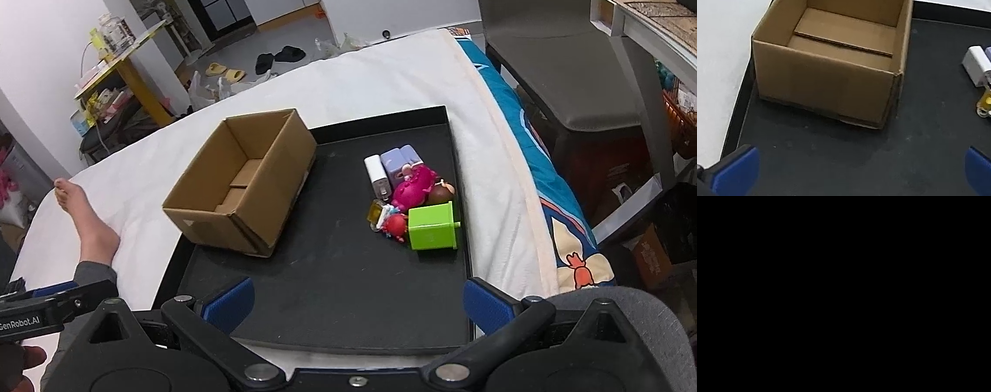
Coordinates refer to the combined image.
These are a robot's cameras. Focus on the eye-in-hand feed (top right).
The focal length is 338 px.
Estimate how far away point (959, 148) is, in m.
0.386
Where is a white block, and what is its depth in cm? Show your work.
Position in the image: (975, 65)
Edge pixels: (967, 49), (989, 84)
Size in pixels = sqrt((989 - 967)^2 + (84 - 49)^2) = 41 px
Physical size ≈ 5.8 cm
Distance = focal length * physical size / size in pixels = 338 * 5.8 / 41 = 47.8 cm
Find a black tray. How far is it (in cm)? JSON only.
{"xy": [867, 164], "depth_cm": 35.7}
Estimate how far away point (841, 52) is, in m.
0.454
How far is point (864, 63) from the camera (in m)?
0.443
